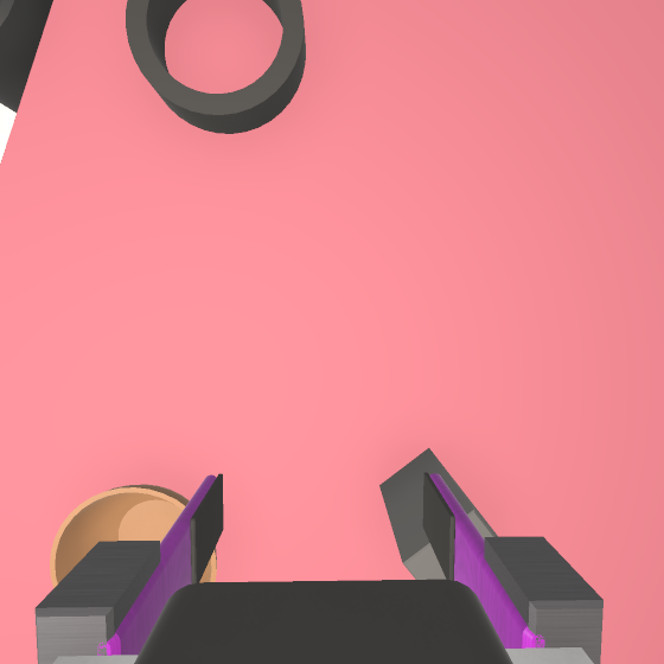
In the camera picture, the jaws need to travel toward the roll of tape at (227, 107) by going up.
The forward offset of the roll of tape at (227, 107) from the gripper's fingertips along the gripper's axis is 8.3 cm.
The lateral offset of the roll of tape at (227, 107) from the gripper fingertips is 5.5 cm left.
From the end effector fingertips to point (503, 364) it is 16.4 cm.
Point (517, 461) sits 26.0 cm from the camera.
